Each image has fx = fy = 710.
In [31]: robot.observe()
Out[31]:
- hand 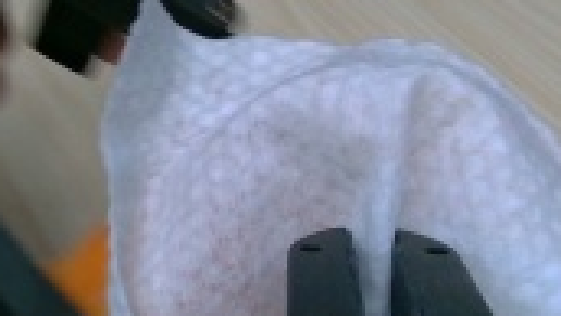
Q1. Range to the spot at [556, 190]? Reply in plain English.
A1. I'd say 5.0 inches.

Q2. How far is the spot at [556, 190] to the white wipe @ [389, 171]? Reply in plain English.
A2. 1.3 inches

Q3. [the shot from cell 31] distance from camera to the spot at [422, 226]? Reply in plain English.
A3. Looks like 4.8 inches.

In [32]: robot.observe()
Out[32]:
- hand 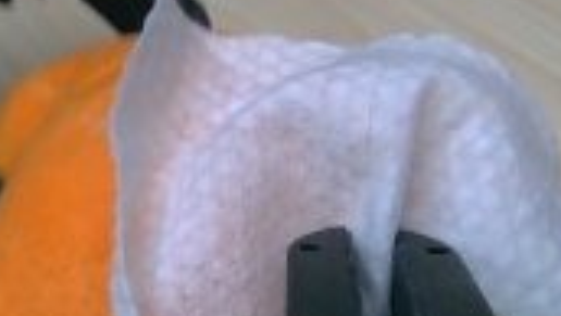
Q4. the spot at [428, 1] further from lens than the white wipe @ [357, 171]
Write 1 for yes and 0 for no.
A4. 1

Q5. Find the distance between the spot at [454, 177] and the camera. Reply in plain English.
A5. Somewhere near 5.0 inches.

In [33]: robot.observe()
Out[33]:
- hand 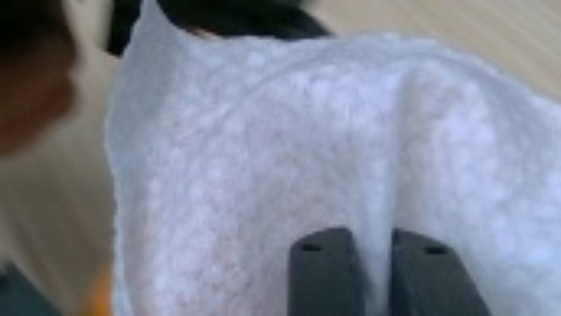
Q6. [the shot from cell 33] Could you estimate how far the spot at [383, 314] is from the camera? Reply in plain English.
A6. That's 3.9 inches.

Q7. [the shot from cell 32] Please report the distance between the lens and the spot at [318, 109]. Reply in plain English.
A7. The camera is 4.9 inches from the spot at [318, 109].

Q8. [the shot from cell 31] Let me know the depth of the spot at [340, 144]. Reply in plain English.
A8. About 4.8 inches from the camera.

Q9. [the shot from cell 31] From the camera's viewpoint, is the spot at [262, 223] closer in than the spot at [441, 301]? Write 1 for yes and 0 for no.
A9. 0

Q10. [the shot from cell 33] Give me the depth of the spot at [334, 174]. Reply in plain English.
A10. About 4.4 inches.

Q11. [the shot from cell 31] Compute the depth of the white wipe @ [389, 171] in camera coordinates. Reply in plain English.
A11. Somewhere near 4.6 inches.

